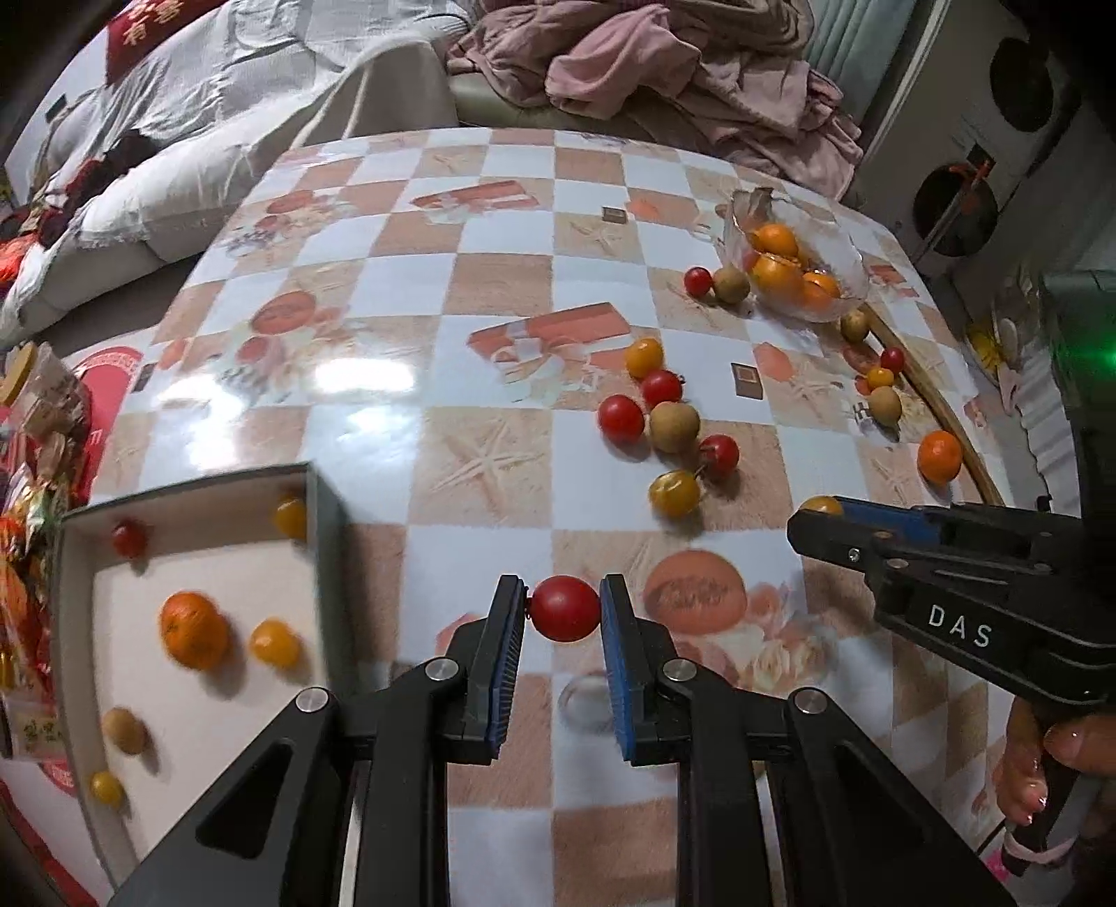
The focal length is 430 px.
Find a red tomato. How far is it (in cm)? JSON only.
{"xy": [563, 609], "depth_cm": 10.9}
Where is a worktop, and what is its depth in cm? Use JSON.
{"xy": [488, 294], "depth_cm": 24.6}
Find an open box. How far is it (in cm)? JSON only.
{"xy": [328, 530], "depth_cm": 16.3}
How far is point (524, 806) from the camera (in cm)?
14.1
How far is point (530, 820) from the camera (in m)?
0.138
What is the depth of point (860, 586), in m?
0.194
